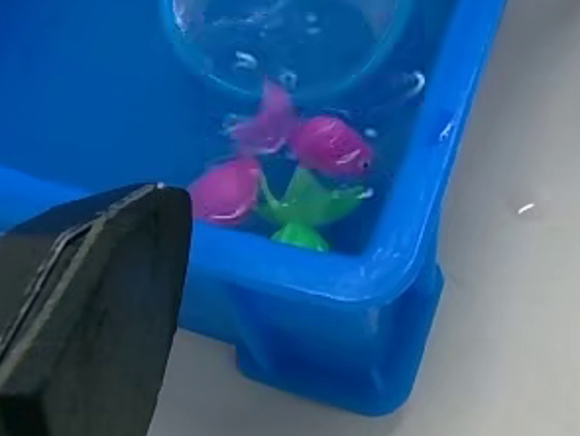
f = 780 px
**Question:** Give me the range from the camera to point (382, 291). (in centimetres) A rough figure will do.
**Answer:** 14 cm

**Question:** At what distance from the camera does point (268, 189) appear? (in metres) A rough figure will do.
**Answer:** 0.21 m

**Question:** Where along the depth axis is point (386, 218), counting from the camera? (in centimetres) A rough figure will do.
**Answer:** 15 cm

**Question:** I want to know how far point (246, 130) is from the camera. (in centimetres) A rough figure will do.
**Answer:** 22 cm

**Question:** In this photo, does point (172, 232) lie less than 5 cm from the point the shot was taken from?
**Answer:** Nope

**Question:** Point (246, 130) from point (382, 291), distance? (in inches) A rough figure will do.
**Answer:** 4 in

